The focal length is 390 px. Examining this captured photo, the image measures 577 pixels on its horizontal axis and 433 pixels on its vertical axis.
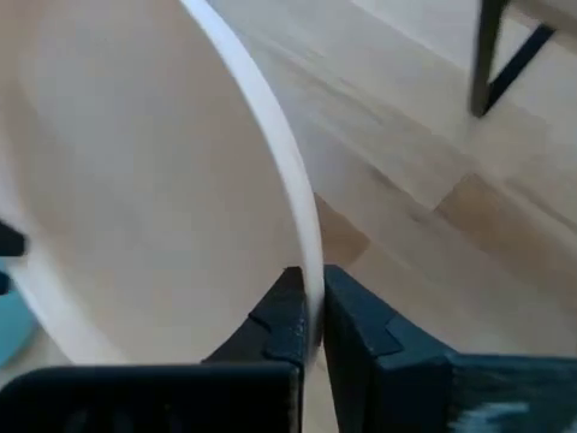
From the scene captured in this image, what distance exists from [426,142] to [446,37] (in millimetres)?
78

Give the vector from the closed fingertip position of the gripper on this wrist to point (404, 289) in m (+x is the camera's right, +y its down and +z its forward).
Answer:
(0.078, 0.034, 0.179)

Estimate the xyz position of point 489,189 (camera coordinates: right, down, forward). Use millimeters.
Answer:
(139, -19, 273)

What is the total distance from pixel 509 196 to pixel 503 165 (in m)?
0.02

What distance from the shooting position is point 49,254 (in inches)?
7.30

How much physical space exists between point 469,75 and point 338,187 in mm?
122

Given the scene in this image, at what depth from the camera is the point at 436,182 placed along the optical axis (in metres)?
0.28

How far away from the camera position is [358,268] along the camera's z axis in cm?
30.0

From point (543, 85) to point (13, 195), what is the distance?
32.3 cm

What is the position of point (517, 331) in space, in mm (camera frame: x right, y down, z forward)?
(152, 76, 263)

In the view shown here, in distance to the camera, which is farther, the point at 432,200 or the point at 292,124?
the point at 292,124

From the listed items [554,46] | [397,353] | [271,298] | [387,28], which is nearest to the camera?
[397,353]

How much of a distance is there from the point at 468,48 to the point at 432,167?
0.290ft

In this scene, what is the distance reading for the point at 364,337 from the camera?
0.220 feet

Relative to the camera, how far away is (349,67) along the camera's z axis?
1.018ft

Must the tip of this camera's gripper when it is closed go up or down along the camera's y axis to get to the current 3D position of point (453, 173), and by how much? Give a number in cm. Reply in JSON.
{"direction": "up", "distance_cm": 4.9}

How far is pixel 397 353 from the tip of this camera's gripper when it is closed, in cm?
4.9

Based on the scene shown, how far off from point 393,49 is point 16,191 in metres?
0.27

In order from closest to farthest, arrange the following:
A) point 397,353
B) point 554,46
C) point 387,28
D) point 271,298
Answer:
point 397,353 < point 271,298 < point 554,46 < point 387,28

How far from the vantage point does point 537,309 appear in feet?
0.85

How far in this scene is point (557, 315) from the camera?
0.26m

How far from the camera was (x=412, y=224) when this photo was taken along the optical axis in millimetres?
288

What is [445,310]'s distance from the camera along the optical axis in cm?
27.8

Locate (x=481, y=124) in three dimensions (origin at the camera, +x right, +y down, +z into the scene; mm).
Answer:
(135, -64, 277)

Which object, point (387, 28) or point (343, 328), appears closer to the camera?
point (343, 328)

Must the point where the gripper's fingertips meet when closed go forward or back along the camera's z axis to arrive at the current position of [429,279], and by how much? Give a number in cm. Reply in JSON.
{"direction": "forward", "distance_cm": 17.3}
